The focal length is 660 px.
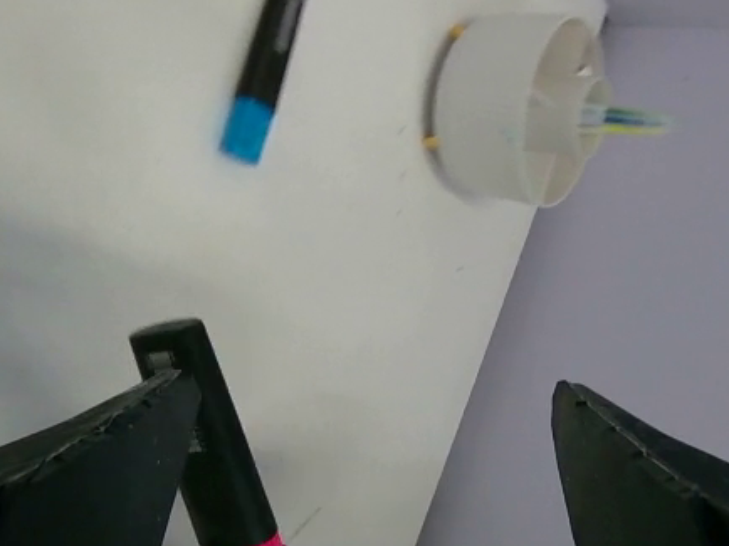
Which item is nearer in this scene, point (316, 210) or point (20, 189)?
point (20, 189)

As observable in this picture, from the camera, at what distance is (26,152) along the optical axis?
1.015 feet

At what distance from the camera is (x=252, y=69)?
1.268 ft

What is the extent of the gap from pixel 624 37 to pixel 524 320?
366mm

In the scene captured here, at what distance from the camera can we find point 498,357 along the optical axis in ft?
2.573

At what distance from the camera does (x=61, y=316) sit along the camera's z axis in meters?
0.340

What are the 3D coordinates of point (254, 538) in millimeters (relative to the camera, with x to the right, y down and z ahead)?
(-35, 84, 204)

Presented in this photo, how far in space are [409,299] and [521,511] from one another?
1.013 ft

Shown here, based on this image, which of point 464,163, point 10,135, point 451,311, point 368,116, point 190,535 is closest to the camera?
point 10,135

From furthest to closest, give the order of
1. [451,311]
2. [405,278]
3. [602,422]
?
[451,311] > [405,278] > [602,422]

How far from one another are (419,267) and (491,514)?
33.4cm

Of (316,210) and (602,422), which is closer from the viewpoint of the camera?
(602,422)

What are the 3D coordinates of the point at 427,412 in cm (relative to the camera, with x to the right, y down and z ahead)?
(6.5, 14.5, 67.3)

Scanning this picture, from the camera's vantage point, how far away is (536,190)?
0.544 metres

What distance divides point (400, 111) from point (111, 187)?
248mm

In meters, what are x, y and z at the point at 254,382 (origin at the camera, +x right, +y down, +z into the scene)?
(-0.076, 0.077, 0.460)

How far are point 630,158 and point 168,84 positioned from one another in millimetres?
580

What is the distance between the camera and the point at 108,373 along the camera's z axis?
0.368 meters

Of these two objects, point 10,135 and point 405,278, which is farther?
point 405,278

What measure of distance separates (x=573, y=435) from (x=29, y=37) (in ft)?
0.943

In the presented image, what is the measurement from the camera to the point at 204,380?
192 mm

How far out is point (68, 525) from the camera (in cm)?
9.5

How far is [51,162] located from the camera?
31.9 centimetres
